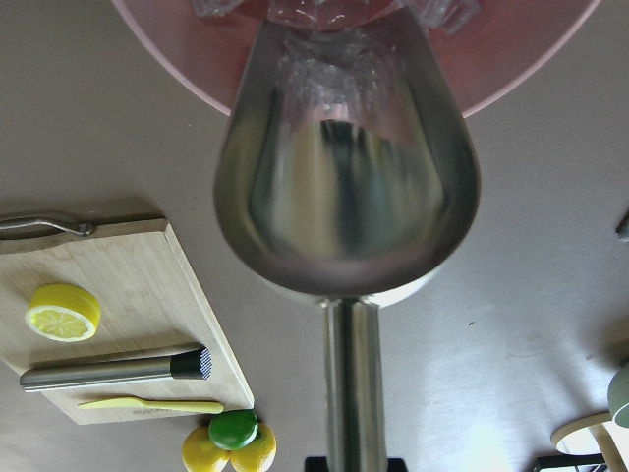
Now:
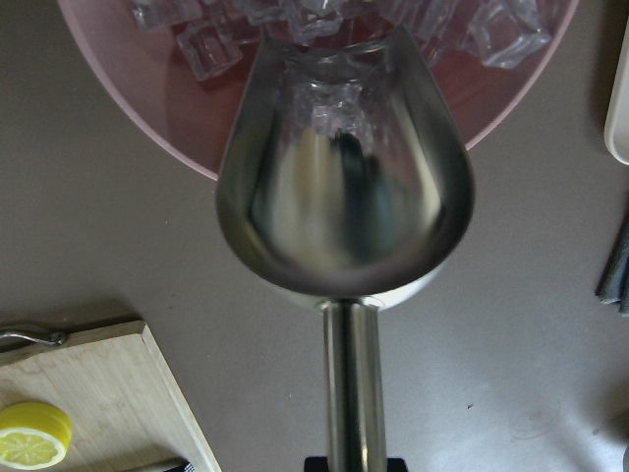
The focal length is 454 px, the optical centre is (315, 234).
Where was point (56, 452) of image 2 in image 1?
[87, 329]
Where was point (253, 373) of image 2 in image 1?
hidden
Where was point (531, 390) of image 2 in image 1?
[533, 315]
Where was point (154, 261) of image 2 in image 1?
[177, 163]
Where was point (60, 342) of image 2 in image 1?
[88, 233]
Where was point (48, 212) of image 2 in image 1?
[73, 107]
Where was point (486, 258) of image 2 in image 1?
[510, 186]
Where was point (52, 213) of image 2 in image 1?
[76, 108]
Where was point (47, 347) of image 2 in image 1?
[76, 237]
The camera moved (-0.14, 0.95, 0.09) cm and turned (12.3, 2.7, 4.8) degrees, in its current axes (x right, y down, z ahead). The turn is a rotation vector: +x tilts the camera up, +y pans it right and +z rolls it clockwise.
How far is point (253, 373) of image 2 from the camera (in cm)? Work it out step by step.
Match in image 1: hidden, so can't triangulate
Estimated depth ~ 40.7 cm
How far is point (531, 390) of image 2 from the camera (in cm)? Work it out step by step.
Match in image 1: (533, 315)
Lens distortion: small
Corrected for the turn = (533, 315) rotated by (-12.3, -2.7, -4.8) degrees = (529, 399)
Parallax in y = 399 - 390 = 9 px, too small to triangulate
Estimated depth ~ 47.6 cm
